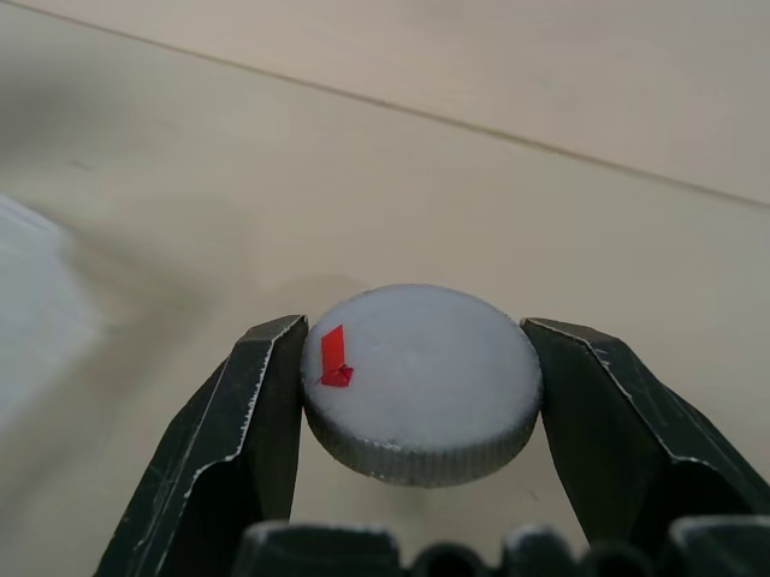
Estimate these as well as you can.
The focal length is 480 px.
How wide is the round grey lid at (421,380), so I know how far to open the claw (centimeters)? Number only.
4

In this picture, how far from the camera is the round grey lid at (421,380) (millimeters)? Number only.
83

